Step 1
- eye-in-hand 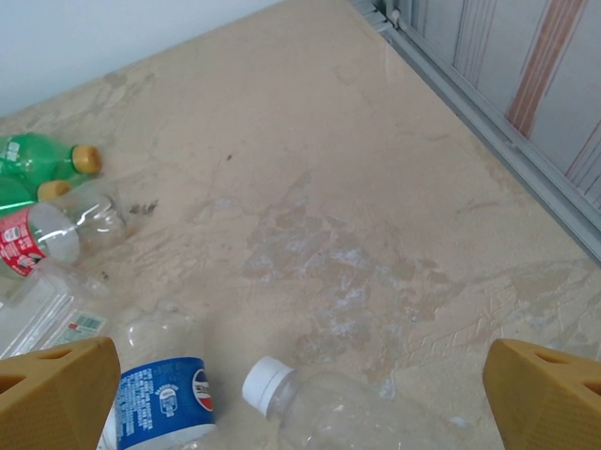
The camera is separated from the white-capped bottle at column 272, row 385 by 216 millimeters.
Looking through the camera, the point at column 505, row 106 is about 389 millimeters away.
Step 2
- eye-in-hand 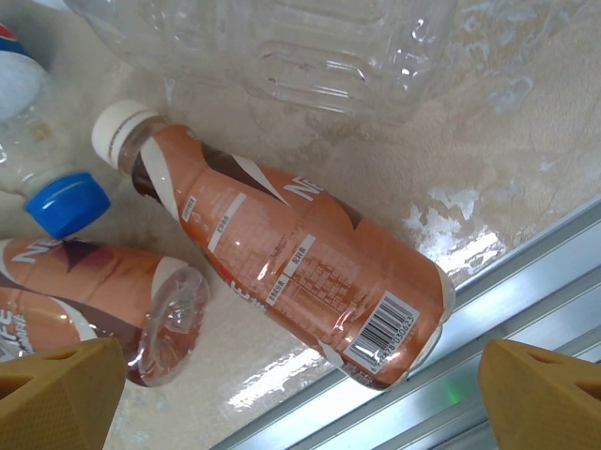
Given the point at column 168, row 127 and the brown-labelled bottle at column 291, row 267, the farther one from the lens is the point at column 168, row 127.
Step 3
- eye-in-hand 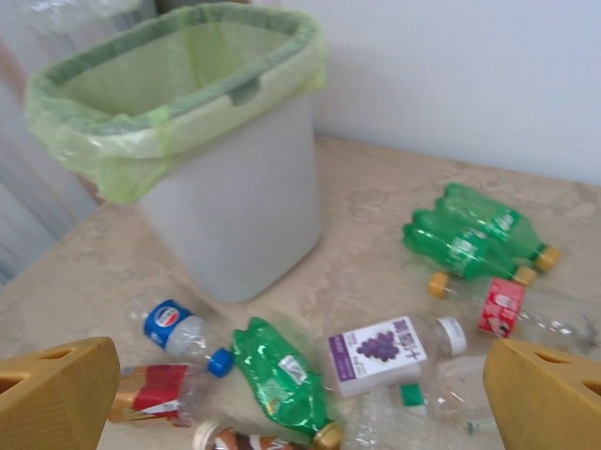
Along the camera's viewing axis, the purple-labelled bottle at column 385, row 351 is 387 millimeters out.
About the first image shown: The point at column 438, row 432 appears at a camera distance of 225 millimeters.
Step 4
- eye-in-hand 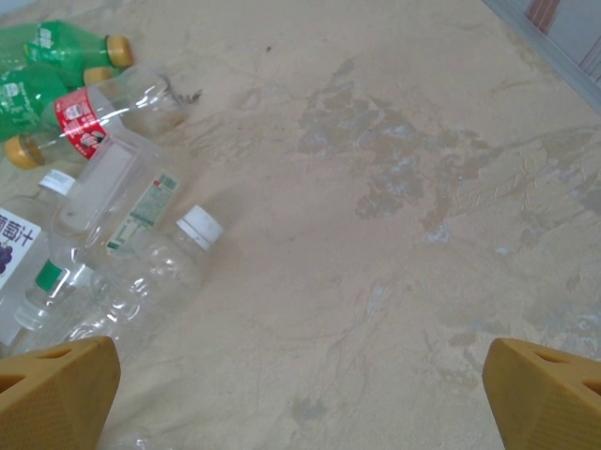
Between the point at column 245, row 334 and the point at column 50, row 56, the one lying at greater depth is the point at column 50, row 56.
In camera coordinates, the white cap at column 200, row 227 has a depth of 268 millimeters.
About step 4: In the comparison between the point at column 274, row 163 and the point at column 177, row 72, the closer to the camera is the point at column 274, row 163.
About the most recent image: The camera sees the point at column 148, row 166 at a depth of 279 millimeters.
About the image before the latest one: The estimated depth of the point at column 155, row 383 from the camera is 387 millimeters.
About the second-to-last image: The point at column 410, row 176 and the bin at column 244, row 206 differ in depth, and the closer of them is the bin at column 244, row 206.
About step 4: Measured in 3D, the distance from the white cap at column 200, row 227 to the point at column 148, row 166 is 64 millimeters.
